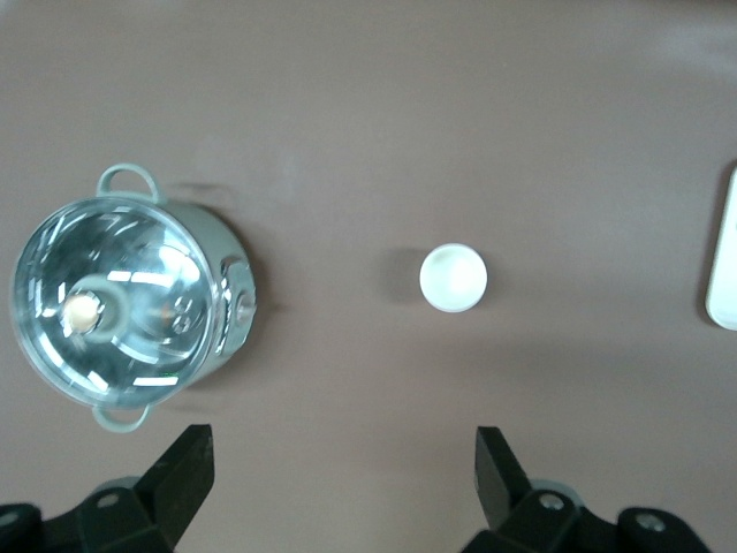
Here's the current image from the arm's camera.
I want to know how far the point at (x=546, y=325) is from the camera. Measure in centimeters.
59.7 centimeters
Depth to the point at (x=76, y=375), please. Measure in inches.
20.5 inches
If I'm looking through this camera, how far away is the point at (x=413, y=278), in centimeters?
60.5 centimeters
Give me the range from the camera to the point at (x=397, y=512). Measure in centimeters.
63.8 centimeters
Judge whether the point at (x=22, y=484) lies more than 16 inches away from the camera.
yes
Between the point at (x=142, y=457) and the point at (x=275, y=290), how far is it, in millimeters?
329 millimeters
